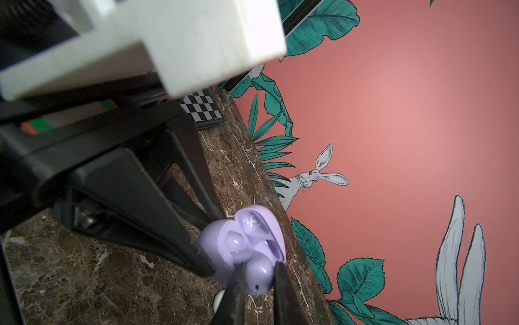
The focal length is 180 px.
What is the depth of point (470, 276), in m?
0.585
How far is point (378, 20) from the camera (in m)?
0.612
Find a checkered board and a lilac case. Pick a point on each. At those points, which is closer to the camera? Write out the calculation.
Checkered board: at (199, 105), depth ≈ 57.3 cm
Lilac case: at (246, 239), depth ≈ 10.8 cm
Comparison: 10.8 < 57.3
Closer to the camera: lilac case
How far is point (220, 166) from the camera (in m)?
0.592
